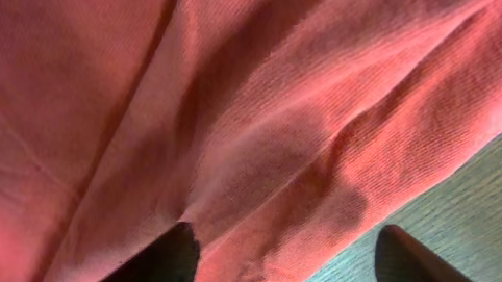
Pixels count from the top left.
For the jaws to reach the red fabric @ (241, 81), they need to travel 0.9cm to the left, 4.9cm up and 0.5cm back.
